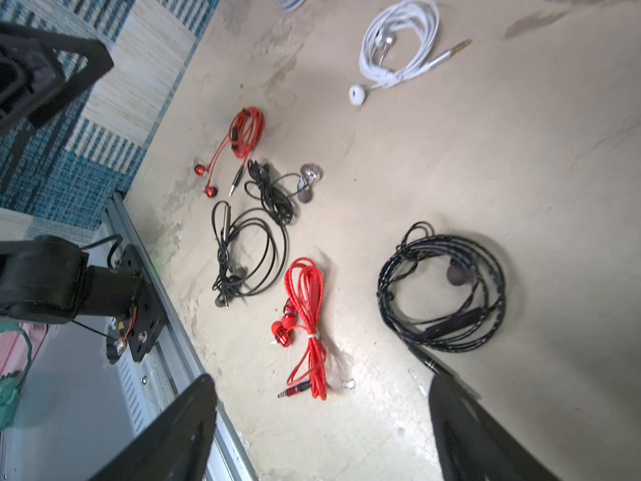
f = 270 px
Seen from the camera, of the spot at pixel (322,171) and the black braided coil at (443,287) the further one is the spot at pixel (322,171).
From where the picture was taken, the spot at pixel (476,147) is about 0.184 m away.
From the lens, the spot at pixel (75,125) is about 0.532 m away.
